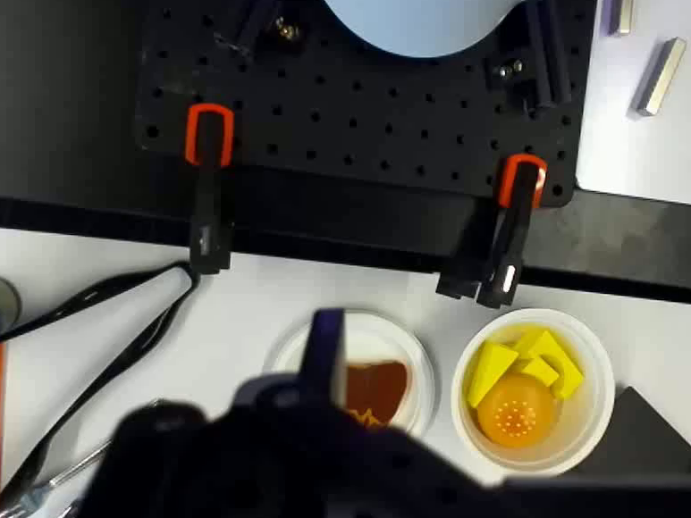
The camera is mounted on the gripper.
- Could you tell me how far apart the spot at x=79, y=54 and the spot at x=228, y=85 really are (cm)? Number only.
= 12.8
- In this image, is the spot at x=85, y=388 over 40 cm away from the camera?
= yep
- In this image, is the spot at x=348, y=189 over 110 cm away from the camera?
= nope
- How far away does the spot at x=228, y=85 sit from the point where this was shot (cm)? Number only.
= 50.2
- How far back from the lens is the spot at x=568, y=19 (cm)? Number only.
= 52.0
- Estimate how far from the lens the spot at x=597, y=9 is. (in cm) Number only.
= 55.0
- How far away from the viewer does the spot at x=79, y=54 sit (cm)? Number only.
= 53.3
- what depth is the spot at x=129, y=264 at
(in cm) Number only.
= 55.0
